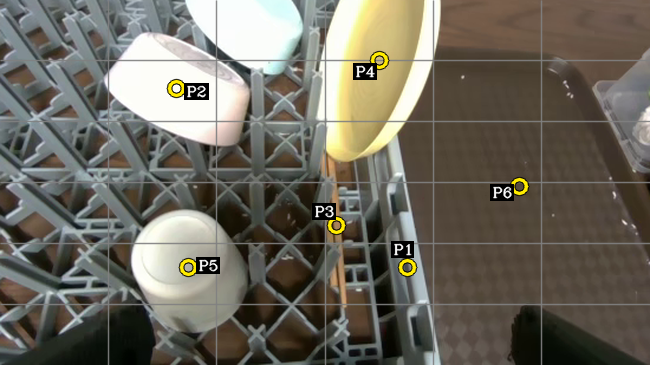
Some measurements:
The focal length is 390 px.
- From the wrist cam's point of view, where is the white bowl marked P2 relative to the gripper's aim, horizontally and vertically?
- 0.117 metres to the left; 0.012 metres up
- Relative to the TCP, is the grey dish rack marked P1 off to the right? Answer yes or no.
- yes
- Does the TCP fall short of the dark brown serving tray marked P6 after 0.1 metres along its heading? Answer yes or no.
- yes
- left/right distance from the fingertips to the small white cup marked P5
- 0.086 metres to the left
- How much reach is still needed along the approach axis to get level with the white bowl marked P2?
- 0.219 metres
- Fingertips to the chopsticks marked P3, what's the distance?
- 0.255 metres
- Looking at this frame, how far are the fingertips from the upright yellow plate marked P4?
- 0.286 metres
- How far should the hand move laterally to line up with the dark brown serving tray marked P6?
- 0.208 metres to the right
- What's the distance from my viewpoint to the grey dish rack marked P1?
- 0.266 metres
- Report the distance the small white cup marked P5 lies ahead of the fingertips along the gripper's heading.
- 0.114 metres
